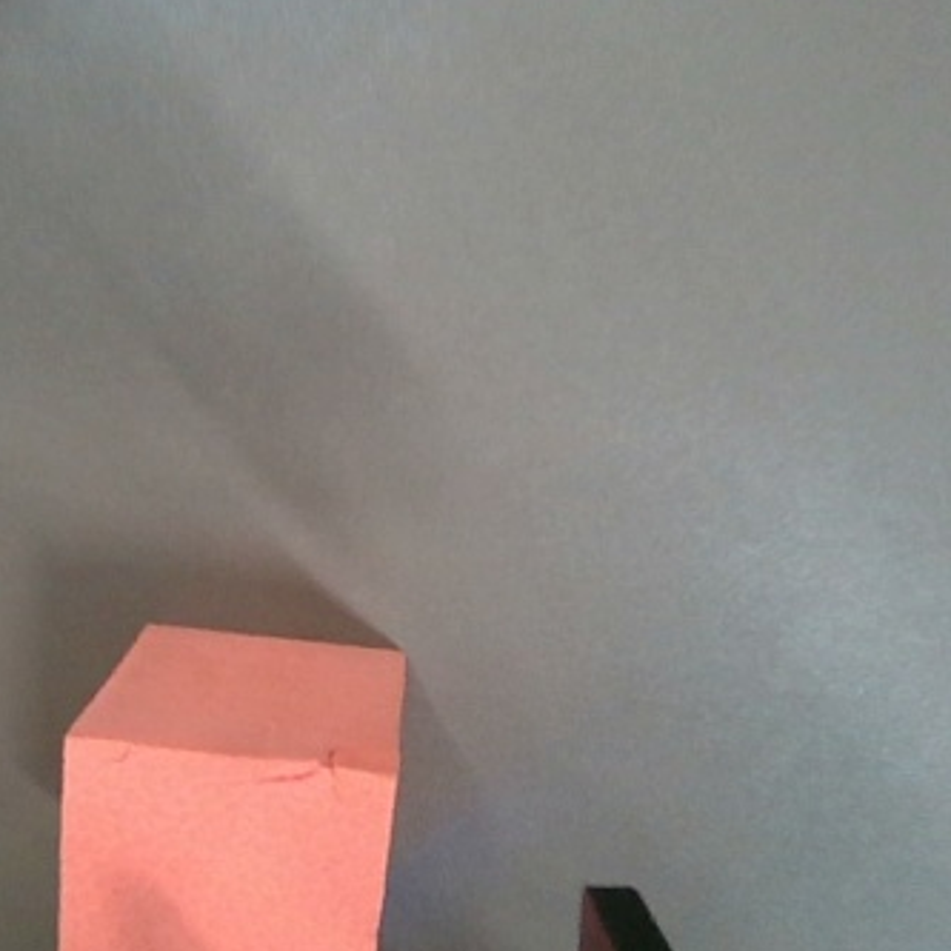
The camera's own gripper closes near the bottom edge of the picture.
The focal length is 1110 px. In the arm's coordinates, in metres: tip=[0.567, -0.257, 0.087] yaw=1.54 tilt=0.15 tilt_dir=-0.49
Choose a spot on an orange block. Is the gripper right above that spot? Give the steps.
Orange block: at (232, 766)
Going straight down, the gripper lands at: (279, 834)
Offset right in the picture ~ -0.007 m
Offset up in the picture ~ 0.013 m
Picture right, in the arm's axes = (cos(yaw), sin(yaw)) = (cos(1.54), sin(1.54)) = (0.031, 1.000)
Picture up, in the arm's axes = (-sin(yaw), cos(yaw)) = (-1.000, 0.031)
Move = offset right * picture right + offset up * picture up = -0.007 * (0.031, 1.000) + 0.013 * (-1.000, 0.031) = (-0.013, -0.007) m
Target = tip + move = (0.567, -0.257) + (-0.013, -0.007) = (0.554, -0.264) m
Length of the move = sqrt((-0.013)**2 + (-0.007)**2) = 0.015 m
Lined up (within 0.02 m)? 0.015 < 0.02, so yes
